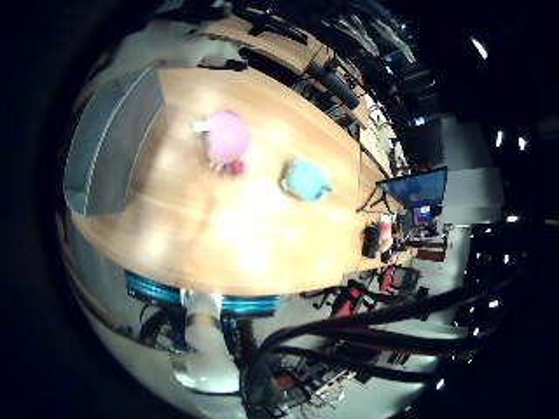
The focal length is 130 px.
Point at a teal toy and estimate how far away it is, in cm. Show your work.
Pixel: (308, 177)
Opposite edges: (283, 171), (331, 189)
Apparent size = √((331 − 283)² + (189 − 171)²) = 51 px
Physical size ≈ 14.8 cm
Depth = focal length × physical size / apparent size = 130 × 14.8 / 51 = 37.7 cm
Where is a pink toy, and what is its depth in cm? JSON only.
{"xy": [224, 135], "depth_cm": 23.8}
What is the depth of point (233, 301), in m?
0.34
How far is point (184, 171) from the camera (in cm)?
26.3
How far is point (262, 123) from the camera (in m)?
0.38
